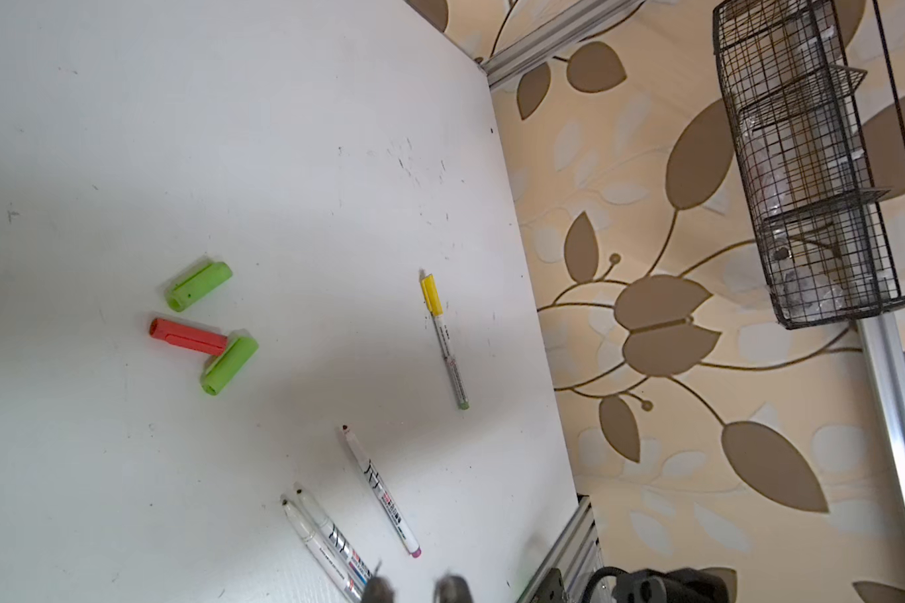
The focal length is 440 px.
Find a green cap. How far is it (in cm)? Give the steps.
Location: (231, 365)
Edges: (205, 392), (249, 336)
Span in pixels = sqrt((249 - 205)^2 + (392 - 336)^2) = 71 px
Physical span ≈ 4.1 cm
Distance from the camera = focal length * physical span / span in pixels = 440 * 4.1 / 71 = 25.4 cm
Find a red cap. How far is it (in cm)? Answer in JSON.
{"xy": [187, 337], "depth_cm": 24.9}
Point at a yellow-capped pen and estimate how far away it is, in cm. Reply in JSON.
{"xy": [445, 345], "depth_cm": 46.4}
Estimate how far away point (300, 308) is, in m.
0.33
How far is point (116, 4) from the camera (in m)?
0.26
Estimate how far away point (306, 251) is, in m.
0.34
